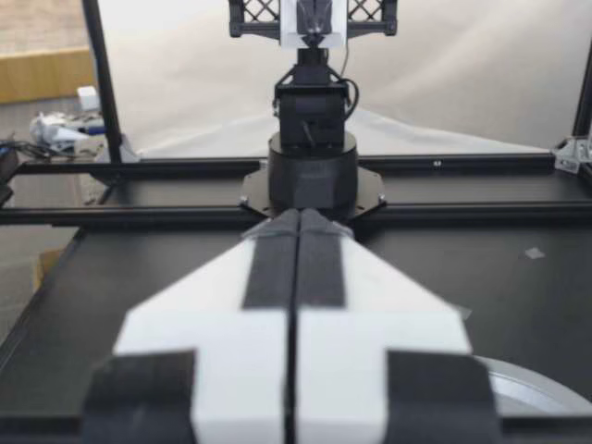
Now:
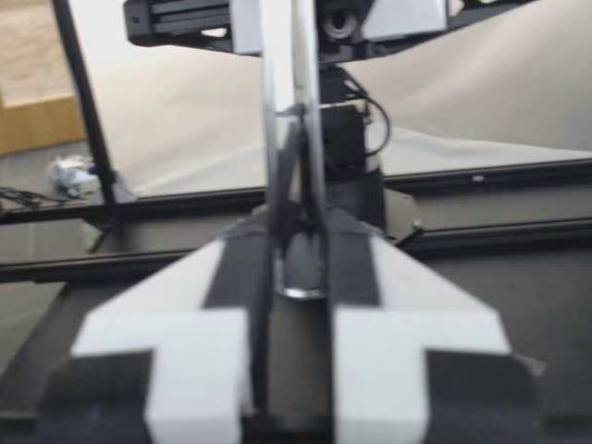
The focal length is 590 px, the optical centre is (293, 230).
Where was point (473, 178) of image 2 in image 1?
[433, 163]
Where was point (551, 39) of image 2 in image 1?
[511, 47]
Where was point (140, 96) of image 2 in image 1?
[147, 68]
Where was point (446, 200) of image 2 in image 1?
[409, 180]
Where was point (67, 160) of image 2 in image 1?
[49, 116]
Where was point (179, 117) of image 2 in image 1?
[181, 90]
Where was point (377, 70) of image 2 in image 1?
[359, 61]
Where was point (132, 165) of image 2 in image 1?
[136, 129]
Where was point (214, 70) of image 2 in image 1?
[215, 50]
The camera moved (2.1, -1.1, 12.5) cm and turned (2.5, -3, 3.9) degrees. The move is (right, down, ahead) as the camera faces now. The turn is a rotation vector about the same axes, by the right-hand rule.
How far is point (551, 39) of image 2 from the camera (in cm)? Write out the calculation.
Same point in image 1: (511, 47)
Lens distortion: small
Without the rotation = (511, 47) rotated by (-2.5, 3, -3.9) degrees = (531, 56)
Shift in x = 531 - 551 = -20 px
Pixels from centre = 531 - 293 = 238 px
Depth = (focal length * move right - pixels from centre * move ahead) / shift = (590 * 2.1 - 238 * 12.5) / (-20) = (1239 - 2975) / (-20) = -1736 / (-20) = 86.8 cm
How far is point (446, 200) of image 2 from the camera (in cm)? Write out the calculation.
Same point in image 1: (409, 180)
Lens distortion: small
Without the rotation = (409, 180) rotated by (-2.5, 3, -3.9) degrees = (438, 197)
Shift in x = 438 - 446 = -8 px, too small to triangulate
Estimated depth: about 78.9 cm
